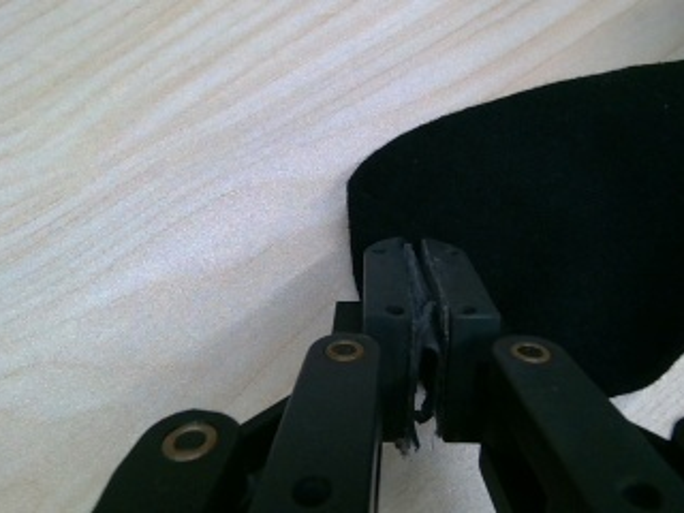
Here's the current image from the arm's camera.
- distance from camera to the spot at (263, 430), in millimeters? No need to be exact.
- around 66mm
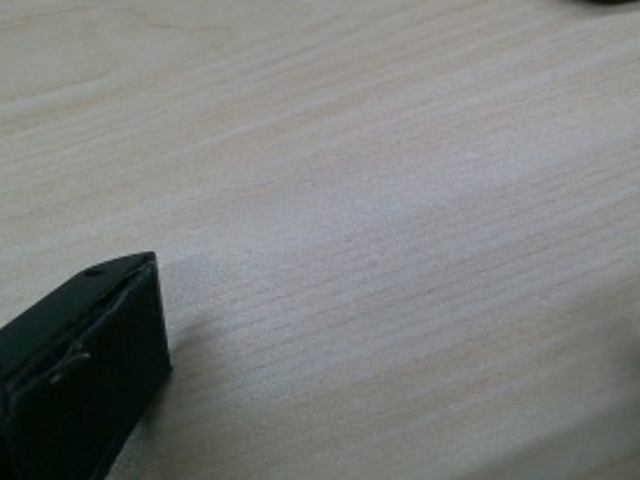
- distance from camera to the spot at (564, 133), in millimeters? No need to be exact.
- around 118mm
